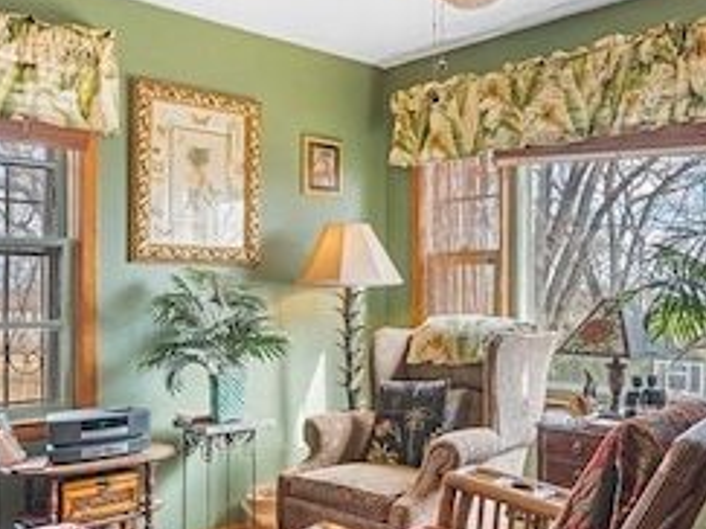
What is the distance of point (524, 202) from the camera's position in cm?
406

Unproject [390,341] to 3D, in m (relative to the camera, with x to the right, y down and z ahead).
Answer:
(0.20, 0.36, 3.86)

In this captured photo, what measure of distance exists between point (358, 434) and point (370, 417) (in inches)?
3.7

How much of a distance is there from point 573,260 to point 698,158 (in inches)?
30.6

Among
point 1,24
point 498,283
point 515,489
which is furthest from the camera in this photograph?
point 498,283

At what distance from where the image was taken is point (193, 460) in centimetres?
400

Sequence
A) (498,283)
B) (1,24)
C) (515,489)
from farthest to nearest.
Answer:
(498,283), (1,24), (515,489)

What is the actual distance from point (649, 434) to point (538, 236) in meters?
2.55

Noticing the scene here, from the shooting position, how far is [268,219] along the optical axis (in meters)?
4.30

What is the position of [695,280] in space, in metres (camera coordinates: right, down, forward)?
(1.05, 0.05, 2.38)

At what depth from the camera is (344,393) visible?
15.0ft

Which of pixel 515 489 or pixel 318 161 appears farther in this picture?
pixel 318 161

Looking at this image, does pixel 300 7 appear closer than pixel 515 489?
No

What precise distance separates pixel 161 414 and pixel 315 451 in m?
0.82

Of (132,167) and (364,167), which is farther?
(364,167)

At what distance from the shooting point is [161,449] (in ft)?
11.5

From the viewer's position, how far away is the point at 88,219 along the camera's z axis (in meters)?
3.78

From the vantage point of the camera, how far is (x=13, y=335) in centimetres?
371

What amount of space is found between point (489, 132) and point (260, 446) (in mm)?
1952

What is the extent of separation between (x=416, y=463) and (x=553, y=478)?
0.60 m

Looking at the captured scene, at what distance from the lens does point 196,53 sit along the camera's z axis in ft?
13.4

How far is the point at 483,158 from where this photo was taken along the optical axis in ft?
13.9

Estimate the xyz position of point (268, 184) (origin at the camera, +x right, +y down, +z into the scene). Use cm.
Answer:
(-40, -40, 430)
